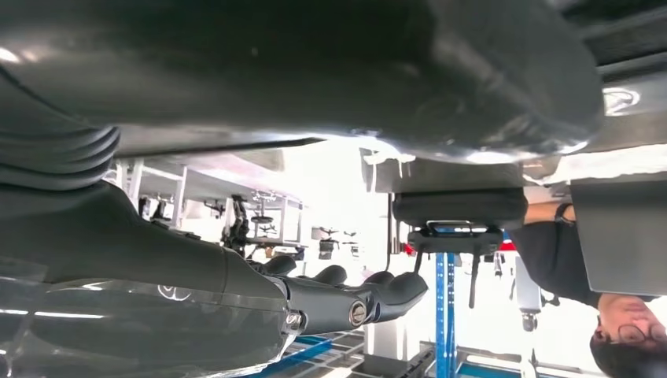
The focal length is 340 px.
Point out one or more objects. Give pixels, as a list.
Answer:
- person (579, 261)

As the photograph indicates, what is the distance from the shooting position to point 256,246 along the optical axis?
2.696 m
